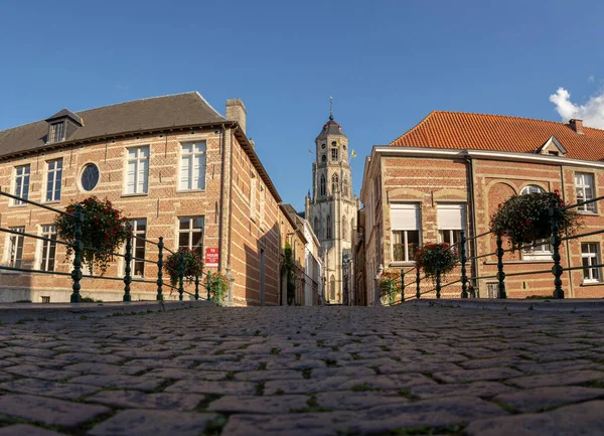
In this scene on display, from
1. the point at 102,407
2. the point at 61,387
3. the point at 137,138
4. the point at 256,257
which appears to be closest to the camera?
the point at 102,407

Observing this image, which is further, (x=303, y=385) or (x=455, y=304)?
(x=455, y=304)

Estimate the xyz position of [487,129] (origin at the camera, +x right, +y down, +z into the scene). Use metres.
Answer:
(8.31, -3.96, 22.02)

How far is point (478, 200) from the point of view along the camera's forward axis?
1917cm

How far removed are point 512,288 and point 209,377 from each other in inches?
746

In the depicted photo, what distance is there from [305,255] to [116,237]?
32634mm

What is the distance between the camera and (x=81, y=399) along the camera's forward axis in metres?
1.87

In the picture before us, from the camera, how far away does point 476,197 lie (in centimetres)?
1912

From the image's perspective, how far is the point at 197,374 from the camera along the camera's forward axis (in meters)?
2.39

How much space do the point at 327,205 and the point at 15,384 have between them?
75.0 meters

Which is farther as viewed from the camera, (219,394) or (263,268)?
(263,268)

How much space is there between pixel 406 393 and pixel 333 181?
2936 inches

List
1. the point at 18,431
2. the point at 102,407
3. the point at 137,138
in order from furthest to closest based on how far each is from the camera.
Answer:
the point at 137,138, the point at 102,407, the point at 18,431

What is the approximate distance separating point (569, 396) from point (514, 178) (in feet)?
65.0

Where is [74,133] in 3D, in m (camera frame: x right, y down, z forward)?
(-9.70, -3.61, 21.02)

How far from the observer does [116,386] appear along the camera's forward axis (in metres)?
2.11

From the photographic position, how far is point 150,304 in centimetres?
791

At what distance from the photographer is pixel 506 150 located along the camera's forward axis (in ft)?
65.9

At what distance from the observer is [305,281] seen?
44.4 meters

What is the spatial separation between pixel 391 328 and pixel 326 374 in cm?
245

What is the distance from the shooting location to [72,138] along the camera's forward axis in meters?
20.5

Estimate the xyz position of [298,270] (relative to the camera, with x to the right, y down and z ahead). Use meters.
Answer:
(-0.28, 4.10, 38.56)

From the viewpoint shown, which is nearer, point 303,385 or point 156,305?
point 303,385
